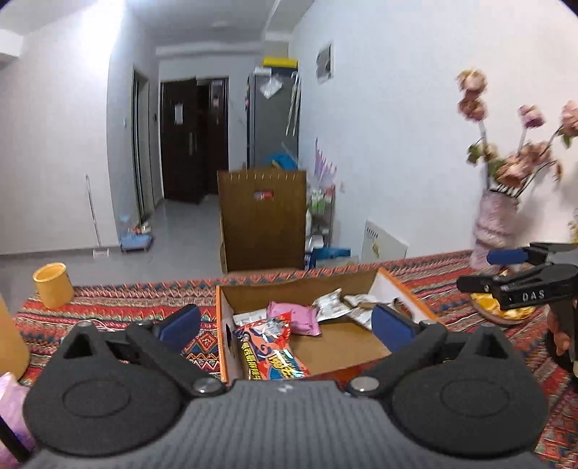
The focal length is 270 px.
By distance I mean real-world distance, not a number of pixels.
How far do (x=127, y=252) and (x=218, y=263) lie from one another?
3.350 feet

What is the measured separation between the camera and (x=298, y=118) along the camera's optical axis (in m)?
2.81

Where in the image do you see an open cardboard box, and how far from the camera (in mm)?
[300,283], 503 mm

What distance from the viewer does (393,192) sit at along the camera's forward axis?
1315 millimetres

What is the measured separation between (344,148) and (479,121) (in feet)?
4.60

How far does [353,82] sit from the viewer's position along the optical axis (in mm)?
1547

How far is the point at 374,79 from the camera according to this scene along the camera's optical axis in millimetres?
1313

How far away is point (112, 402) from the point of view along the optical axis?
0.04 m

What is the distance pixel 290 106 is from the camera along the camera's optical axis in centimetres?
274.2

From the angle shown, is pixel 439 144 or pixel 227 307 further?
pixel 439 144

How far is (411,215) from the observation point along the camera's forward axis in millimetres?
1187

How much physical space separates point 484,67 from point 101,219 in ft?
9.96

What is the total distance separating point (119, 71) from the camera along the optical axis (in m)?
1.99

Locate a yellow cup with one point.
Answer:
(52, 285)

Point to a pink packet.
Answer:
(294,318)

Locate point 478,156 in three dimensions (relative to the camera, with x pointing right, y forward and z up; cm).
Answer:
(48.1, 53.3, 21.2)

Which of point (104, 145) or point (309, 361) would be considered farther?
point (104, 145)

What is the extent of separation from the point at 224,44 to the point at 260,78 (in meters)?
1.80

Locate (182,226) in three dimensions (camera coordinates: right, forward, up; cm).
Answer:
(-130.3, 318.7, 18.0)

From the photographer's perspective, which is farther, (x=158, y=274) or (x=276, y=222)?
(x=158, y=274)
